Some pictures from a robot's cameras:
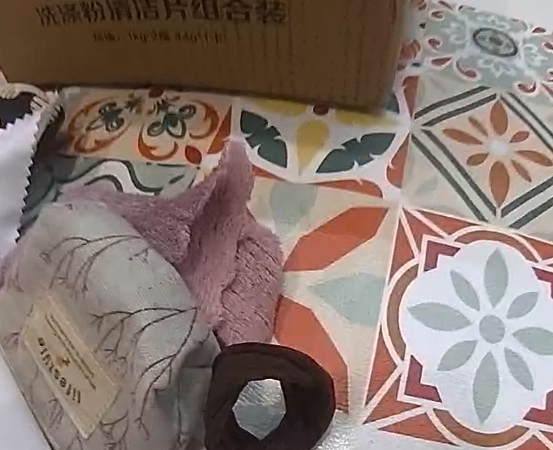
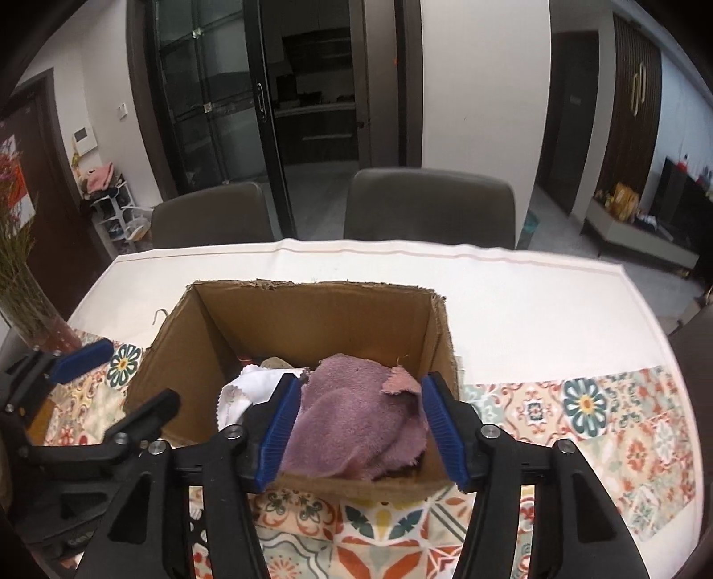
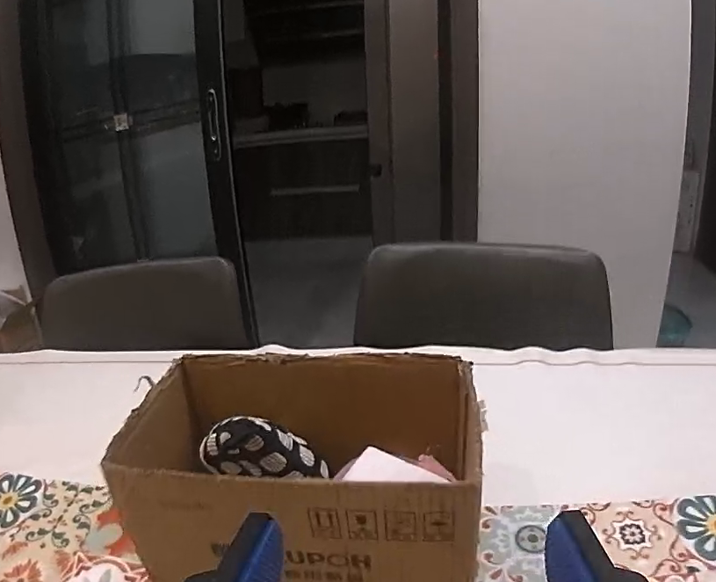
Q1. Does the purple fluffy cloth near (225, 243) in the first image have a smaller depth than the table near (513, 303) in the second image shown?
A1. yep

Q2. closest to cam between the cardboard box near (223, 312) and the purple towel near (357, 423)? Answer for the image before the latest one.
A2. the purple towel

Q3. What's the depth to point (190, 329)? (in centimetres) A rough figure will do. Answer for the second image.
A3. 23 centimeters

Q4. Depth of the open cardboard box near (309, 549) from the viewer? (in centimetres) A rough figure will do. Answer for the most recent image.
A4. 29 centimeters

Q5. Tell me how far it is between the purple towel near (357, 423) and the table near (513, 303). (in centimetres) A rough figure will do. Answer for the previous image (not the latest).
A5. 33 centimeters

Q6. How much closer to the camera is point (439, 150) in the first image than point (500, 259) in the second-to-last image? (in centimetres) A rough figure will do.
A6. 24 centimeters

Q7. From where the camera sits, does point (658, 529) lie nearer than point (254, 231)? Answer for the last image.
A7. yep

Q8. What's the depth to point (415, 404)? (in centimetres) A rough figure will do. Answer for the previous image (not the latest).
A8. 22 centimeters

